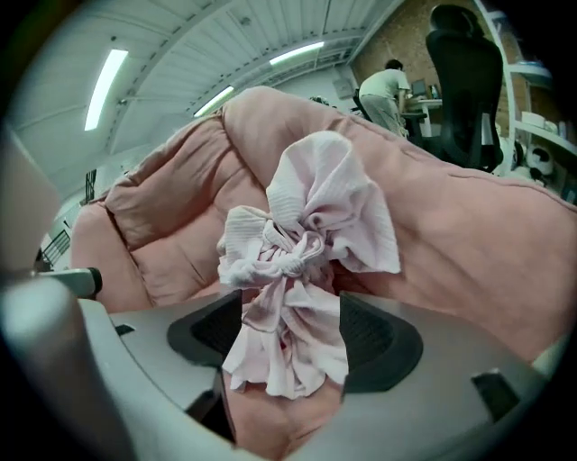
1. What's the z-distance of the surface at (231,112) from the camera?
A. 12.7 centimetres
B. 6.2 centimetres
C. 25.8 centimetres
C
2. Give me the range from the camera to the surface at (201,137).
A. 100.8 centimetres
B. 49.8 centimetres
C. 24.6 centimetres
C
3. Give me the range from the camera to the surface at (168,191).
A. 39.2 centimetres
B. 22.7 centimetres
B
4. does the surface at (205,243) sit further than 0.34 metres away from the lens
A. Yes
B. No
B
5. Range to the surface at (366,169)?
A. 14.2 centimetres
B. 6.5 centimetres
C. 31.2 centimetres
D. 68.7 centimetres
A
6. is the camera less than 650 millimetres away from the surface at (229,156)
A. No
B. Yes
B
